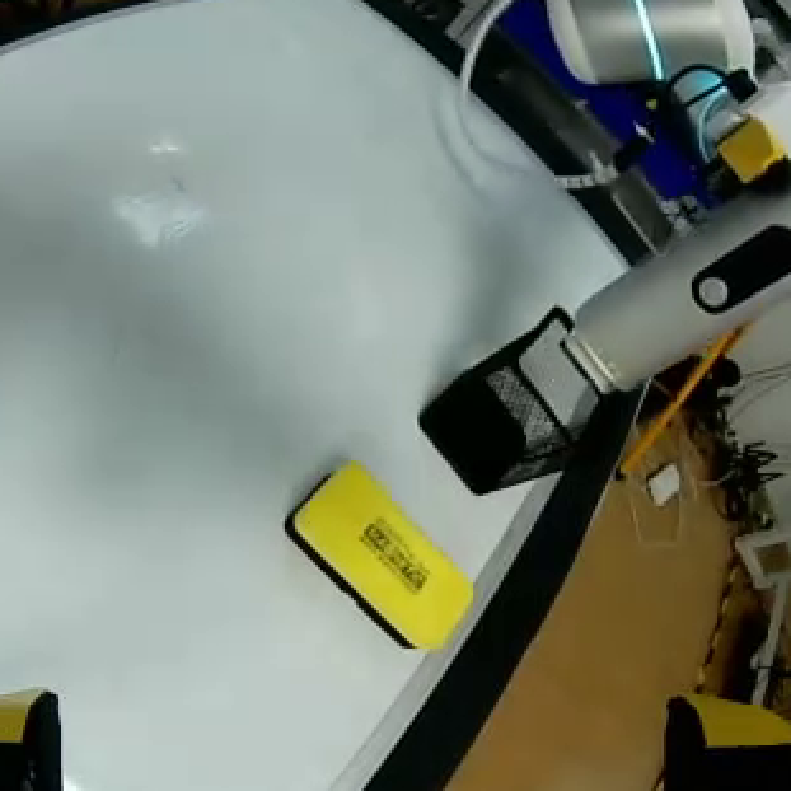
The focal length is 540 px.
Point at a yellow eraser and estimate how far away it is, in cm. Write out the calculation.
Location: (347, 525)
Edge pixels: (350, 595), (415, 530)
Size in pixels = √((415 - 350)² + (595 - 530)²) = 92 px
Real size ≈ 5.1 cm
Depth = focal length × real size / size in pixels = 540 × 5.1 / 92 = 29.9 cm
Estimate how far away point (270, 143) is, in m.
0.362
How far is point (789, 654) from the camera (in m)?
2.265
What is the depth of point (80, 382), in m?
0.256
